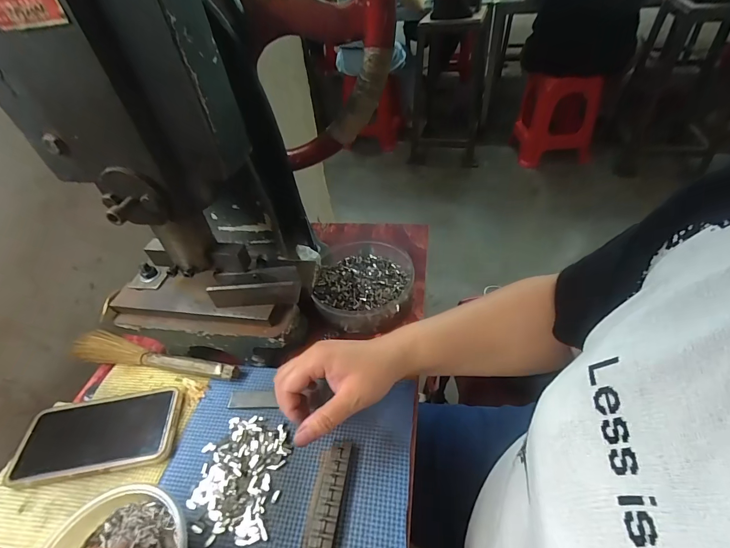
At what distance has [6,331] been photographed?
0.489 m

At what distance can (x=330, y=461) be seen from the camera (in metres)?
0.324

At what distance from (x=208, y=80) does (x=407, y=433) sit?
0.349 metres

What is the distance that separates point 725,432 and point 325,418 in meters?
0.241

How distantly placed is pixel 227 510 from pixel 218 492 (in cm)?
1.7

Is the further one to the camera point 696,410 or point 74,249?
point 74,249

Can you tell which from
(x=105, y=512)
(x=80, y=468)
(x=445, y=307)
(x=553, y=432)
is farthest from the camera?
(x=445, y=307)

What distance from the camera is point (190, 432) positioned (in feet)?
1.212

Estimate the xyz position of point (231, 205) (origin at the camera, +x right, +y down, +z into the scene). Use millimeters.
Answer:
(-164, -83, 436)

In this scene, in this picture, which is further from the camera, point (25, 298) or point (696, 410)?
point (25, 298)

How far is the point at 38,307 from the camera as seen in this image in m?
0.517

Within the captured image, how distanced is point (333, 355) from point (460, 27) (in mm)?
2199

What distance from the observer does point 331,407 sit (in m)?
0.297

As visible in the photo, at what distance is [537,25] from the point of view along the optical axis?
2055 mm

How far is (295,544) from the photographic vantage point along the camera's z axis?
292mm

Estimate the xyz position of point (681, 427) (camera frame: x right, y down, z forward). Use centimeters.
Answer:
(15.9, 7.8, 18.0)

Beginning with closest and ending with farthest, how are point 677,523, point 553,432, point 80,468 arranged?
1. point 677,523
2. point 553,432
3. point 80,468

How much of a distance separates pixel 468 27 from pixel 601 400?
2.310 metres

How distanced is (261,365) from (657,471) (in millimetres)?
358

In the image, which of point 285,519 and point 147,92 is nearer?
point 147,92

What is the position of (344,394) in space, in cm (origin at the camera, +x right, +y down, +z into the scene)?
(-1.7, 10.3, 30.3)

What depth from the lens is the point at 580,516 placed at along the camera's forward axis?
0.194 meters

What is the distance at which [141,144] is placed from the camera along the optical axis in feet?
0.878
